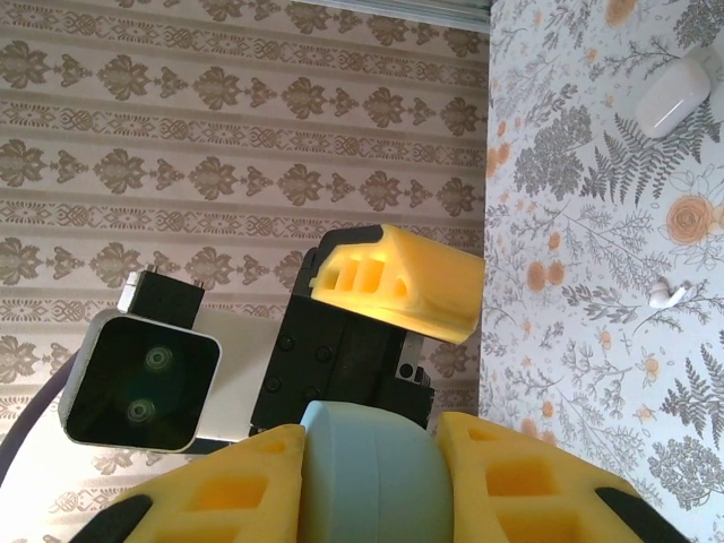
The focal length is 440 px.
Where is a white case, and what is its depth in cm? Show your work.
Pixel: (677, 96)
Opposite edges: (655, 80), (687, 114)
Span in the image = √((687 - 655)² + (114 - 80)²) = 47 px
True span ≈ 4.0 cm
Depth = focal length · true span / span in the image = 440 · 4.0 / 47 = 37.4 cm
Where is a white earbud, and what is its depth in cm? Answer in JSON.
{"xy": [668, 296], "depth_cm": 36.8}
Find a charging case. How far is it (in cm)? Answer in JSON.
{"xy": [373, 475], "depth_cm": 7.2}
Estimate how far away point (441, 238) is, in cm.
77.3
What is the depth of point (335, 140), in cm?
73.3
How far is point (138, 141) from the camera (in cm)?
66.7
